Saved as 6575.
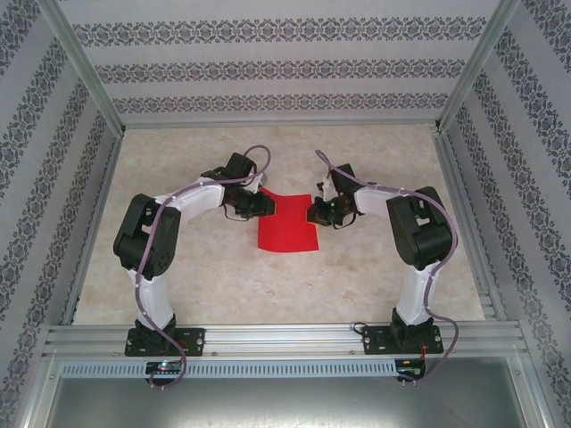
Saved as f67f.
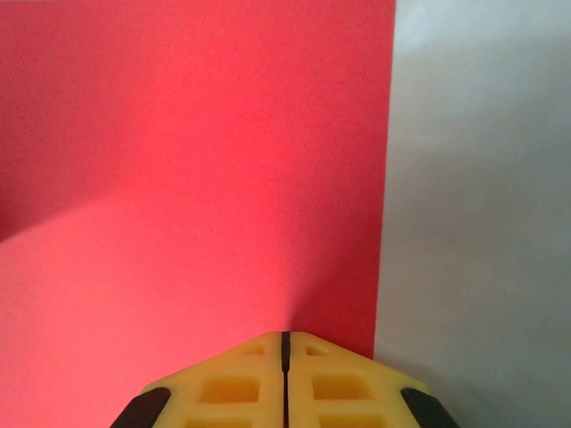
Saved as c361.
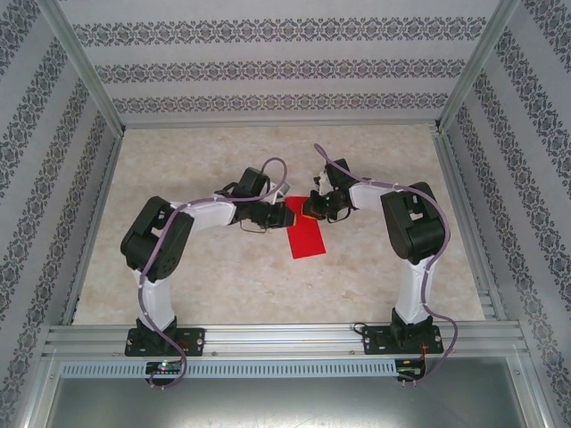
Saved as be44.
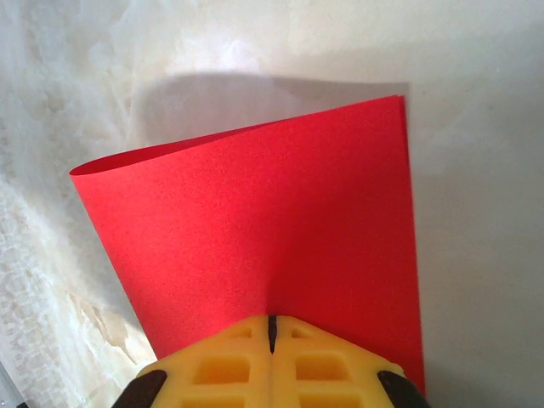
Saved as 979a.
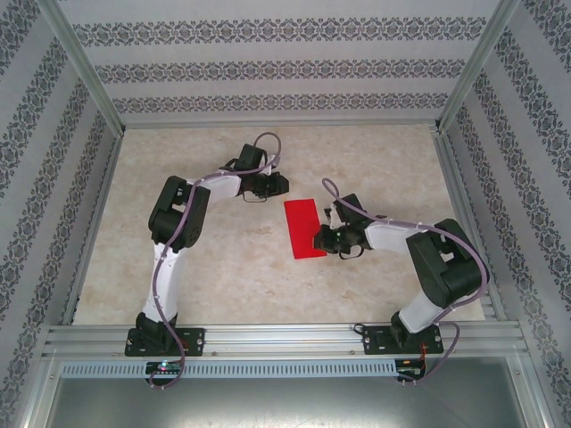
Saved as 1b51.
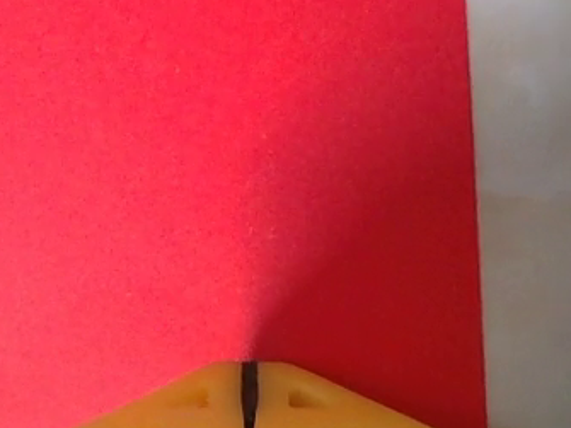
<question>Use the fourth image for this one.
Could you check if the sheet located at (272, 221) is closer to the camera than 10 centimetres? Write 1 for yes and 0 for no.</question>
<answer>1</answer>
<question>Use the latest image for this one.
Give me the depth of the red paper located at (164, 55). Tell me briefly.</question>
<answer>Looks like 8.8 centimetres.</answer>
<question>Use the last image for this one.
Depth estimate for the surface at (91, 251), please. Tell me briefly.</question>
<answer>Roughly 10.8 centimetres from the viewpoint.</answer>
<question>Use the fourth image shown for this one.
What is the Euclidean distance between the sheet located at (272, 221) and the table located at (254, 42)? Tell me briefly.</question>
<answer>Around 4.2 centimetres.</answer>
